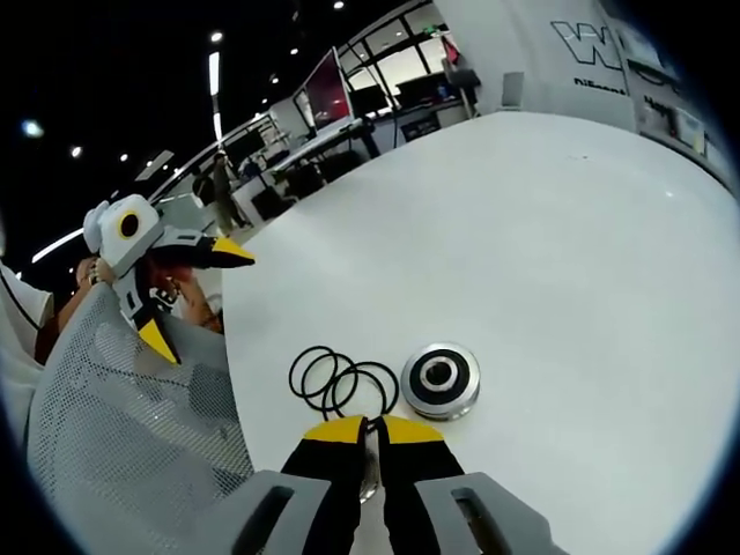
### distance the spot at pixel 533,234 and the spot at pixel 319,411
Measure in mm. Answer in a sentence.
They're about 228 mm apart.

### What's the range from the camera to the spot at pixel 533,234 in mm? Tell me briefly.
Somewhere near 184 mm.

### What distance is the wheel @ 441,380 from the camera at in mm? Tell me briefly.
Approximately 116 mm.

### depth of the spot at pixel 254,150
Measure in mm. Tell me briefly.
Estimated at 2433 mm.

